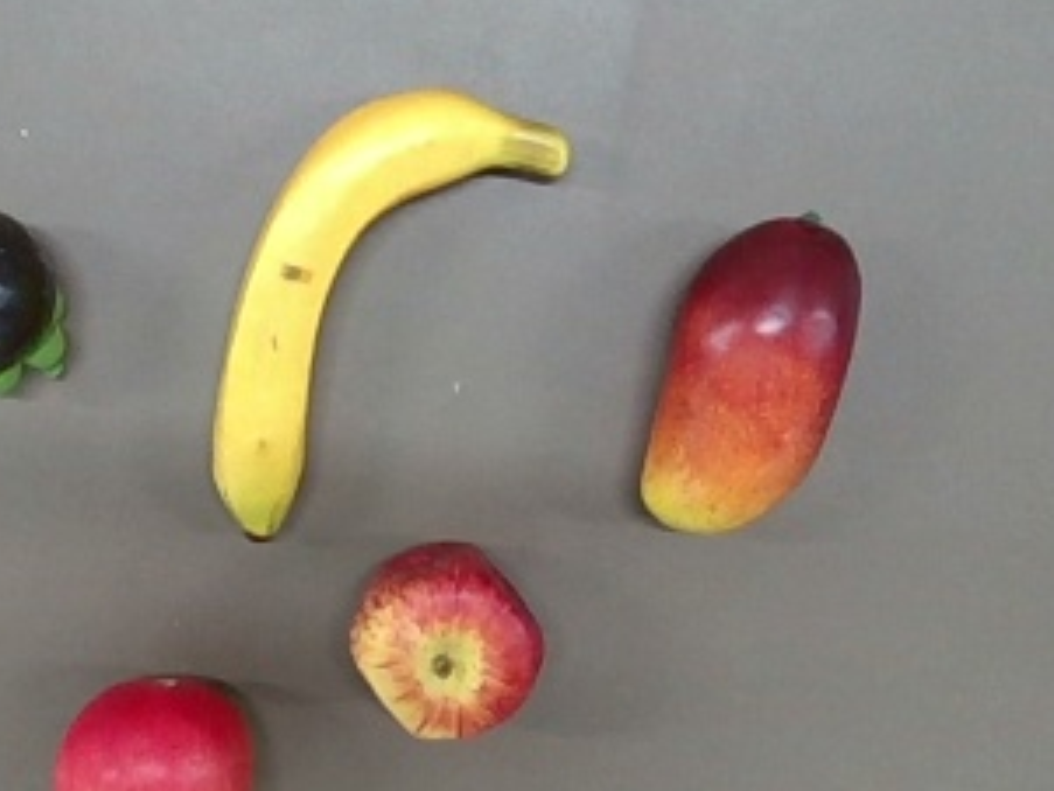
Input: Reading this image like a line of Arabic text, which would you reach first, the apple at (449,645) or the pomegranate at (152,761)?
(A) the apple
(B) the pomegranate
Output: (A) the apple
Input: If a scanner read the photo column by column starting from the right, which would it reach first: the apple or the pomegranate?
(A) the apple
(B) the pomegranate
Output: (A) the apple
